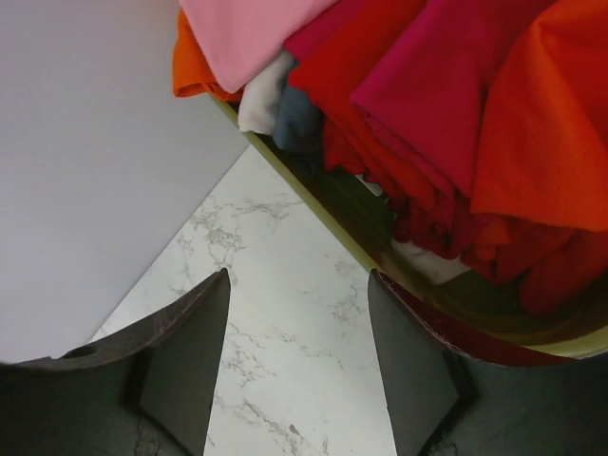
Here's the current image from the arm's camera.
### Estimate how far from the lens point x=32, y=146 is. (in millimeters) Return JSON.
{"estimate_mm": 354}

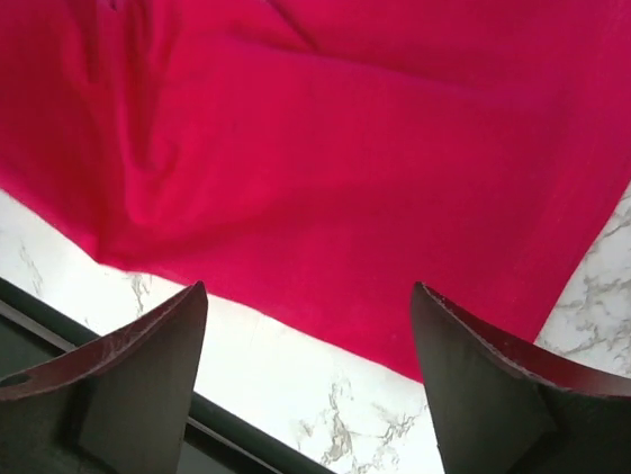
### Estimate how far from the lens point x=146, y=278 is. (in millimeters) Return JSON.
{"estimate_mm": 292}

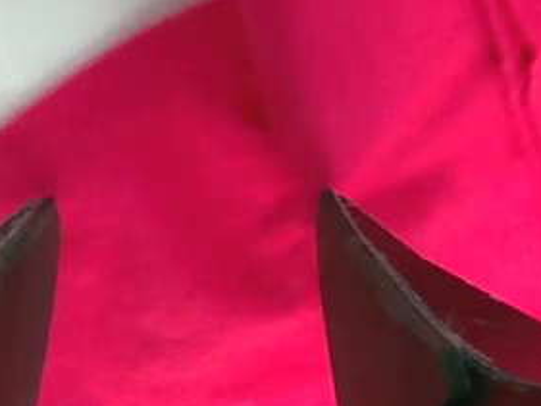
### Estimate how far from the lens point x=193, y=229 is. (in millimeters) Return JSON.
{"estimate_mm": 175}

